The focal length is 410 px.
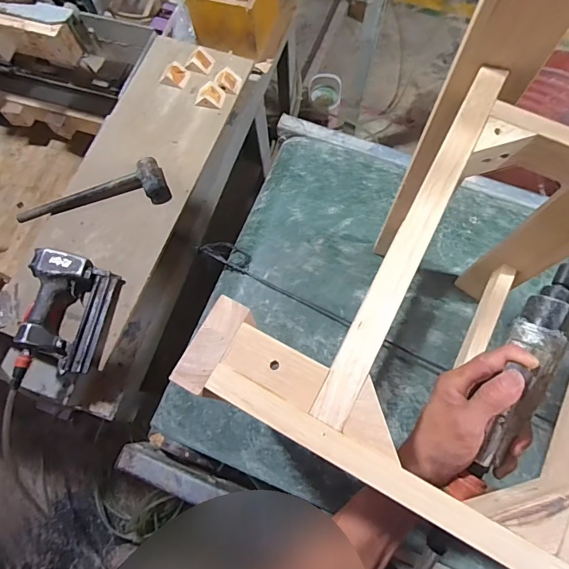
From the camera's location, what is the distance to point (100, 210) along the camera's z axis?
35.70 inches

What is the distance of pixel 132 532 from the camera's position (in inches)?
51.18

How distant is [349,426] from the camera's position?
32.0cm

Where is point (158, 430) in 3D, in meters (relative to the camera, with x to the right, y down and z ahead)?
(-0.265, 0.308, 0.874)

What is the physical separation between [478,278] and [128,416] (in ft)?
2.597

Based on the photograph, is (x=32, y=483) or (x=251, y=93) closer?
(x=251, y=93)

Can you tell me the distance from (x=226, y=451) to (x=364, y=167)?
0.726 meters

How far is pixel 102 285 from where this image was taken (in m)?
0.828

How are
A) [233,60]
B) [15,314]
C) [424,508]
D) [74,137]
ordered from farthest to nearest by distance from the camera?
[74,137] → [233,60] → [15,314] → [424,508]

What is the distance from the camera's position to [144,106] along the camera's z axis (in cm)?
101.4

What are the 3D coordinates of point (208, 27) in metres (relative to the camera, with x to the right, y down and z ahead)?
(-0.198, -0.667, 1.064)

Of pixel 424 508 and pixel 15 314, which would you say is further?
pixel 15 314

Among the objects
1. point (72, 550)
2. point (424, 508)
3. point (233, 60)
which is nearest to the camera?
point (424, 508)

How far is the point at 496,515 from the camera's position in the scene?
0.979 ft

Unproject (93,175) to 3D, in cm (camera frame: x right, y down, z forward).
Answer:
(-44.5, -25.5, 95.9)

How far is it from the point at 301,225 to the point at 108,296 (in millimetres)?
457

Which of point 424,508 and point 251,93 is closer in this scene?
point 424,508

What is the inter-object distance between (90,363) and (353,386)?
634 millimetres

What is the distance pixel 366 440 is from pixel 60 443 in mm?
1401

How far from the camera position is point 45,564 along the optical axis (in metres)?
1.300

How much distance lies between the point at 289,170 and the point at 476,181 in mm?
463

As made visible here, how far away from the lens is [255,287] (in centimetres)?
94.6

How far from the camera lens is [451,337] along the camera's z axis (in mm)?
894
